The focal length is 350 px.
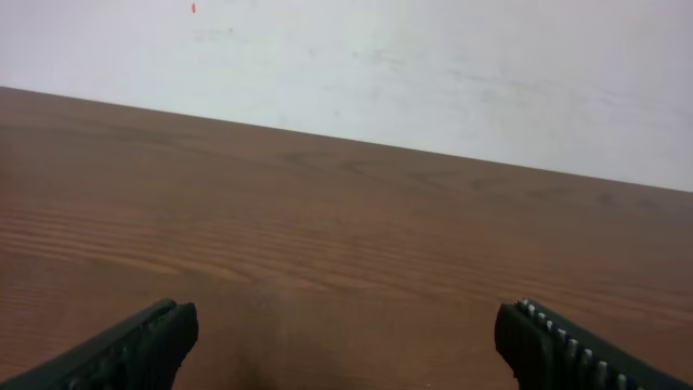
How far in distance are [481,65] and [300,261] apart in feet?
1.41

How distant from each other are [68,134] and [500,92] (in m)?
0.65

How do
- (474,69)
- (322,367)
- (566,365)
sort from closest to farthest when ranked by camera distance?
1. (566,365)
2. (322,367)
3. (474,69)

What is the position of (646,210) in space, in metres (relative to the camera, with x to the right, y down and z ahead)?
(0.499, 0.026, 0.583)

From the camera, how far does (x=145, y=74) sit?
55.5cm

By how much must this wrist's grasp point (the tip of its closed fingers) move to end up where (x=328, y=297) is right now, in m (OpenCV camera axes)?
(-0.017, 0.057, 0.219)

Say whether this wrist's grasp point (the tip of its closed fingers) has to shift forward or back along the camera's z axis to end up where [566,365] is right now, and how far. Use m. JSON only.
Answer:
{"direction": "back", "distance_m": 0.027}

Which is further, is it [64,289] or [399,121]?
[399,121]

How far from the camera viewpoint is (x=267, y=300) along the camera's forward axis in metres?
0.30

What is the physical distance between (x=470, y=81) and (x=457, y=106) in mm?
44

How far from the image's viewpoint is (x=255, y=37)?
53.0cm

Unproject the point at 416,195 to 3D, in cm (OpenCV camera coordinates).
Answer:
(9.4, 0.0, 49.4)

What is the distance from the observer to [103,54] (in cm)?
53.9

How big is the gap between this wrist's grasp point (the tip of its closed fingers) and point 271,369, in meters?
0.19

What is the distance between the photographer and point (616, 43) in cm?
54.6

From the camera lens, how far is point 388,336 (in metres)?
0.29

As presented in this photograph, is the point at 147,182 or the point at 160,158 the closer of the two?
the point at 147,182

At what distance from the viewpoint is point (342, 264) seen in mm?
352

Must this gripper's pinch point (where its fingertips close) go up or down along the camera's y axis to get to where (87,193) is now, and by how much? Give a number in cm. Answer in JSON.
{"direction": "up", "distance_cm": 3.6}

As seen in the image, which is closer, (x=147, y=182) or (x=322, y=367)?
(x=322, y=367)

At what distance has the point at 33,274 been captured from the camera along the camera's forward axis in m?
0.28

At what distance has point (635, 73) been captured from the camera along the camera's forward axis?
570 millimetres

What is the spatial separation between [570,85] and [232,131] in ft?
1.83

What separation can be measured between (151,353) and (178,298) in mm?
238

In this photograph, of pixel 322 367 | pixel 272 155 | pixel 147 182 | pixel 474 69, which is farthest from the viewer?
pixel 474 69

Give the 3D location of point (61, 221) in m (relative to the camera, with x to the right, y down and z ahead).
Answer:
(-0.277, 0.025, 0.335)

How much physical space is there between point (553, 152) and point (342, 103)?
394 mm
